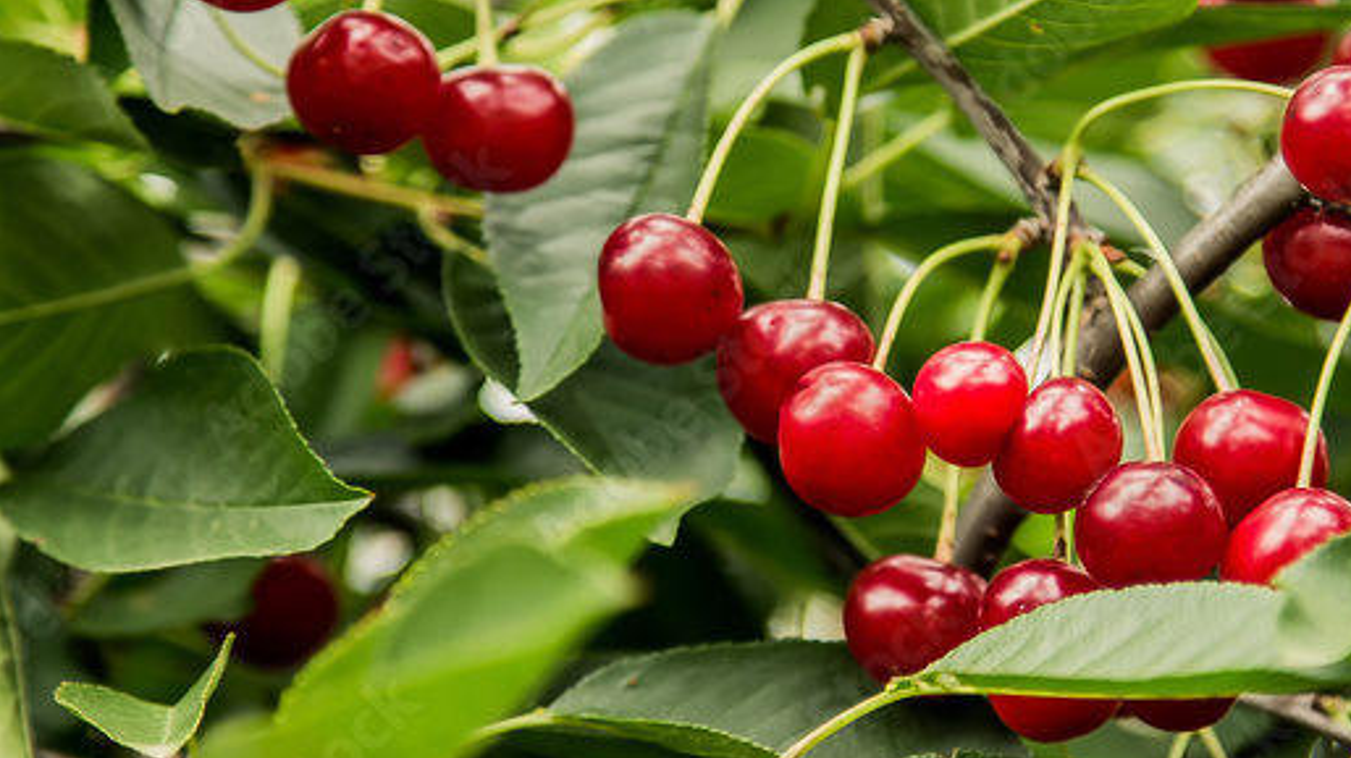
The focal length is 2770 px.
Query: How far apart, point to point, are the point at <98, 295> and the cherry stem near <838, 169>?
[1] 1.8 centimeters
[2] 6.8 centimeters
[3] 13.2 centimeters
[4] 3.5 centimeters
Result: 3
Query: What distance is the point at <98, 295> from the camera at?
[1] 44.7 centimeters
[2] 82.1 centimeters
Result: 1
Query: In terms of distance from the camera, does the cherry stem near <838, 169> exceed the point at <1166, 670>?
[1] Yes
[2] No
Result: 1
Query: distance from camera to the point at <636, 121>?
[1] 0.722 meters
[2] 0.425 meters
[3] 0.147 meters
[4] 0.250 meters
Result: 2
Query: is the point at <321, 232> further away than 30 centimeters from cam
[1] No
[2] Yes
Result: 2
